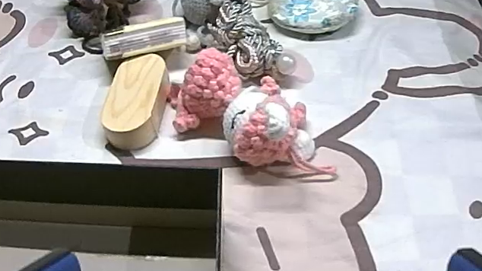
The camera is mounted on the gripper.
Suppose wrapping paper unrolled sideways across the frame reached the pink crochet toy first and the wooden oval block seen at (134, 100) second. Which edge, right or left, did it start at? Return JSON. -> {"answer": "right"}
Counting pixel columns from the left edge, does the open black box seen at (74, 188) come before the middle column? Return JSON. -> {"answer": "yes"}
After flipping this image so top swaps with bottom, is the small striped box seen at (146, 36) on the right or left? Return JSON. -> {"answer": "left"}
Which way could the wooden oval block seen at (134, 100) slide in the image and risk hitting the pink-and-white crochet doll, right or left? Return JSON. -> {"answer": "right"}
